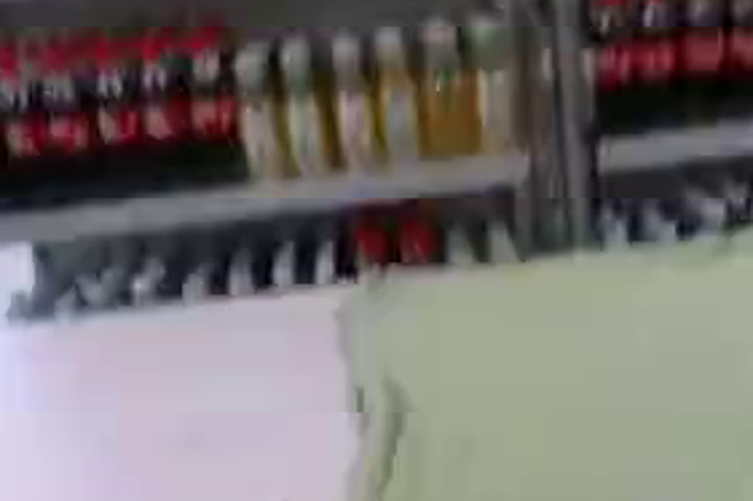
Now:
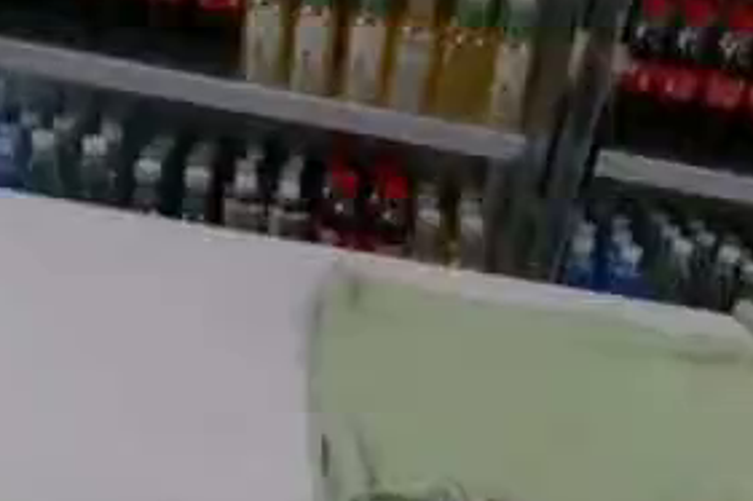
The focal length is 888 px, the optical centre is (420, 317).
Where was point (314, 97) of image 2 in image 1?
[324, 180]
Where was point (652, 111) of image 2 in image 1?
[641, 91]
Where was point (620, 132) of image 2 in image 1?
[616, 120]
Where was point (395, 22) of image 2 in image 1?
[374, 90]
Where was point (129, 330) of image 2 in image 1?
[147, 404]
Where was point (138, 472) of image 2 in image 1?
out of view
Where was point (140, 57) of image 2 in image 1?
[160, 193]
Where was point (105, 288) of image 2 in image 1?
[125, 377]
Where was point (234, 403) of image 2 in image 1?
[241, 437]
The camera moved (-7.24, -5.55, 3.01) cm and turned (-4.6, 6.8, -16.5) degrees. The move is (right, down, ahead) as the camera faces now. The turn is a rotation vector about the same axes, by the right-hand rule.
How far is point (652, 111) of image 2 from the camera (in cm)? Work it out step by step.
In image 1: (641, 91)
Lens distortion: small
Without the rotation = (641, 91) rotated by (4.6, -6.8, 16.5) degrees = (601, 79)
Disparity in x = 601 − 652 = -51 px
Pixels from centre = 601 − 420 = 181 px
Depth = (focal length × move right − pixels from centre × move ahead) ÷ disparity = (888 × (-7.24) − 181 × 3.01) ÷ (-51) = (-6429.12 − 544.81) ÷ (-51) = -6973.93 ÷ (-51) = 136.7 cm
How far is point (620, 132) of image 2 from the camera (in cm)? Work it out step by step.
In image 1: (616, 120)
Lens distortion: small
Without the rotation = (616, 120) rotated by (4.6, -6.8, 16.5) degrees = (569, 99)
Disparity in x = 569 − 620 = -51 px
Pixels from centre = 569 − 420 = 149 px
Depth = (focal length × move right − pixels from centre × move ahead) ÷ disparity = (888 × (-7.24) − 149 × 3.01) ÷ (-51) = (-6429.12 − 448.49) ÷ (-51) = -6877.61 ÷ (-51) = 134.9 cm
